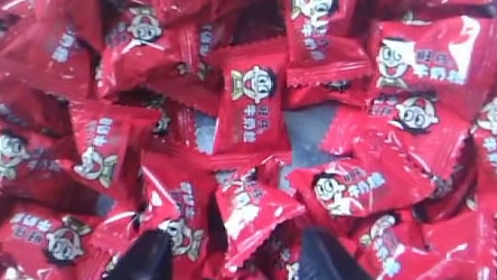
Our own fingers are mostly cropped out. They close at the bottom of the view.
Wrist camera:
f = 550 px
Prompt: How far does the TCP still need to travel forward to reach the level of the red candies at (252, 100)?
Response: ~7.7 centimeters.

